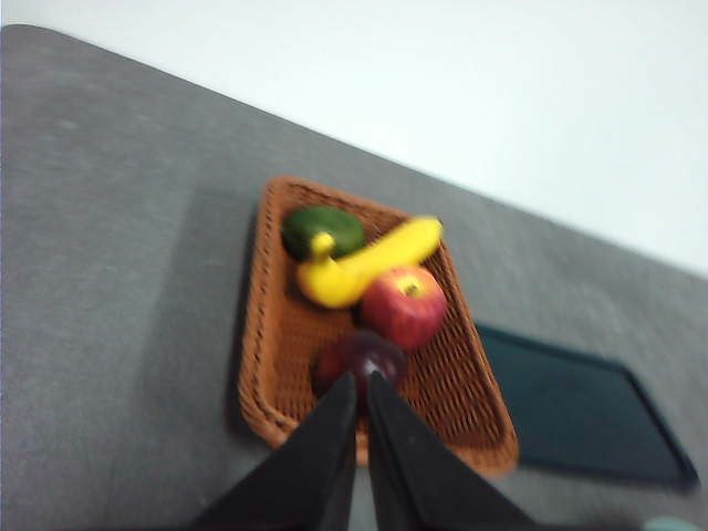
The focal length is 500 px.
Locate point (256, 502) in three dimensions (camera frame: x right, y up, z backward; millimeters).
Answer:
(-15, -34, -72)

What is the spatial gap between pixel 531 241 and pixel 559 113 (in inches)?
7.73

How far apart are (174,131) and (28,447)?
396 mm

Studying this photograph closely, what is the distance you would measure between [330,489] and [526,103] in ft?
2.489

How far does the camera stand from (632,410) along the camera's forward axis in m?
0.550

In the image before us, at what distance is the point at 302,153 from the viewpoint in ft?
2.206

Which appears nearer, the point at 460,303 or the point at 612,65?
the point at 460,303

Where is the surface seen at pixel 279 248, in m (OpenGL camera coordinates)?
(-0.074, 0.016, -0.447)

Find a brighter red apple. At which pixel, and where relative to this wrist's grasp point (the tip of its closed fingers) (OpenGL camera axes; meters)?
(404, 305), offset (0.032, -0.002, -0.274)

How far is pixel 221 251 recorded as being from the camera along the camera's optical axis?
459mm

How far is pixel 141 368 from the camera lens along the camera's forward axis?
0.339 meters

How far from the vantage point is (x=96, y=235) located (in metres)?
0.410

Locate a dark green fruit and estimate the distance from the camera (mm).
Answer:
(344,229), 464 mm

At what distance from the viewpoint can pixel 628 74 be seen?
72.9 cm

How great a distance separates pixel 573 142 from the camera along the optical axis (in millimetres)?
795

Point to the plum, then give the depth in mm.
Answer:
[360,360], 342 mm

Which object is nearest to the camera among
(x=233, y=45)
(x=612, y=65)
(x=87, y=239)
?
(x=87, y=239)

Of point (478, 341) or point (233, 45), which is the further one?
point (233, 45)

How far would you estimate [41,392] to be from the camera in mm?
300

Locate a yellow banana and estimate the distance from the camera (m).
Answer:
[364,267], 0.441 m

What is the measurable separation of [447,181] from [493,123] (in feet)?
0.371
